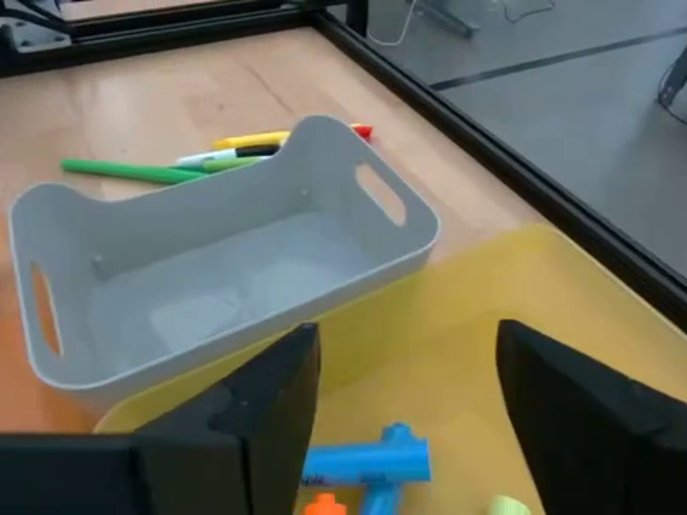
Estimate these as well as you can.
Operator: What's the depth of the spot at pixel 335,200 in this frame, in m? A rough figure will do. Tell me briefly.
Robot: The range from the camera to the spot at pixel 335,200 is 0.33 metres.
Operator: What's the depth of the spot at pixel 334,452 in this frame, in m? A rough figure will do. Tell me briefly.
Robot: The range from the camera to the spot at pixel 334,452 is 0.21 metres.
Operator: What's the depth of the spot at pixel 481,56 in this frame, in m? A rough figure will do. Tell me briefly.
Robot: The range from the camera to the spot at pixel 481,56 is 2.53 metres.
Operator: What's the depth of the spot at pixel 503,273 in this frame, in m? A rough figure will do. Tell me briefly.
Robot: The range from the camera to the spot at pixel 503,273 is 0.28 metres.
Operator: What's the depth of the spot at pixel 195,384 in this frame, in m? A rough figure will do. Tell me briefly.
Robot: The range from the camera to the spot at pixel 195,384 is 0.20 metres.
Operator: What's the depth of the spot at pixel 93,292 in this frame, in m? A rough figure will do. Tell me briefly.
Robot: The range from the camera to the spot at pixel 93,292 is 0.29 metres.
